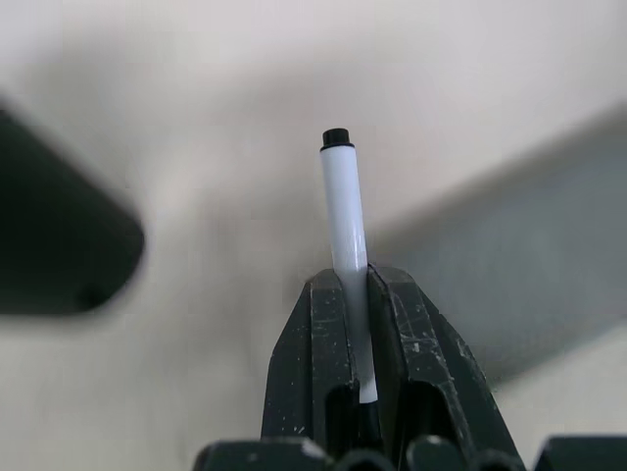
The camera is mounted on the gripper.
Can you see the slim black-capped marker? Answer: Yes.
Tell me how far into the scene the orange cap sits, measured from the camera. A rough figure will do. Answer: This photo doesn't show any orange cap.
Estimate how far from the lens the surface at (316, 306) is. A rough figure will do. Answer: Approximately 8 cm.
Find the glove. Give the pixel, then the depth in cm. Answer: No glove in view, so I can't say.
